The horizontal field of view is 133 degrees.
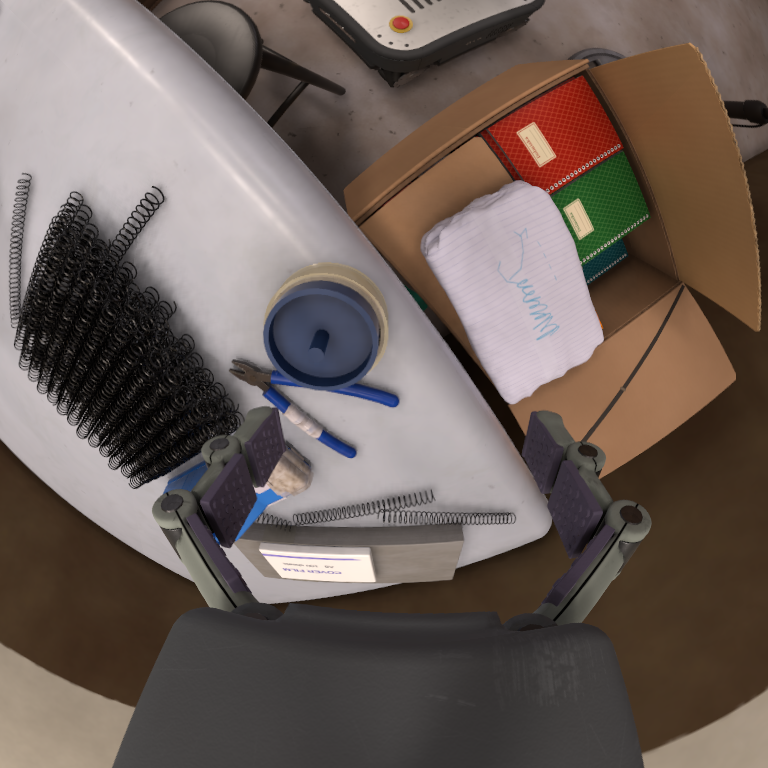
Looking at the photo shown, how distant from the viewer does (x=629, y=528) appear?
6.6 cm

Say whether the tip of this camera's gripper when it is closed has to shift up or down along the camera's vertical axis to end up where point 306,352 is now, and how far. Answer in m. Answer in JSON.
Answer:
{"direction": "up", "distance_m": 0.042}

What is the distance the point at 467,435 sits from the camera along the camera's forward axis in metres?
0.308

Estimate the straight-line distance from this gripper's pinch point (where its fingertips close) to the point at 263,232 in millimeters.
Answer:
161

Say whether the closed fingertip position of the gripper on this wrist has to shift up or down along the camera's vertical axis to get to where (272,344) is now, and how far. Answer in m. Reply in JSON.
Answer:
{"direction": "up", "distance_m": 0.046}

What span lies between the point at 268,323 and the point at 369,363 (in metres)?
0.069

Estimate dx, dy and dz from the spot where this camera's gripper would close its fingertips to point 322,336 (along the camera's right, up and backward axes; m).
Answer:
(-0.047, 0.050, -0.064)

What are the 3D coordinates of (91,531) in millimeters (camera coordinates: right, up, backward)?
(-682, -344, -504)

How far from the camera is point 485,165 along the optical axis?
10.94 inches

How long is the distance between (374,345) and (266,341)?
0.228ft

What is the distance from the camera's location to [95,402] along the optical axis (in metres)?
0.214

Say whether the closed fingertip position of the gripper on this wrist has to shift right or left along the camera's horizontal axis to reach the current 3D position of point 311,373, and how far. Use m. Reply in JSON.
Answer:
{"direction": "left", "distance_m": 0.060}

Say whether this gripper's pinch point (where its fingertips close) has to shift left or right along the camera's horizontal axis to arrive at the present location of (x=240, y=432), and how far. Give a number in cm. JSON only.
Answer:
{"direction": "left", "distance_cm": 6.3}

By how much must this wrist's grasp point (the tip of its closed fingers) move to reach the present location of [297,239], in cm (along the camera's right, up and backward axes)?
(-6.6, 11.6, -6.3)

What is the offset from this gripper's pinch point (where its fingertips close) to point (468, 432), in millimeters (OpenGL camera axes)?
(72, -26, -169)

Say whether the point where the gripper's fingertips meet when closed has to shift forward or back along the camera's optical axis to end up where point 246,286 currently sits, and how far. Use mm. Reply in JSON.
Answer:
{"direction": "forward", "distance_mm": 81}

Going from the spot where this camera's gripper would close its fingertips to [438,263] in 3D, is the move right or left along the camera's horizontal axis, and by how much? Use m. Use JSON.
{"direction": "right", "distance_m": 0.042}

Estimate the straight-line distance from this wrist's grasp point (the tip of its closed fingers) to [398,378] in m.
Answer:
0.131

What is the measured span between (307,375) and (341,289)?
0.070 m

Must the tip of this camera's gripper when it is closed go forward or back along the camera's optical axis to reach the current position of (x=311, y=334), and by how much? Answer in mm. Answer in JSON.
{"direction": "forward", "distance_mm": 74}
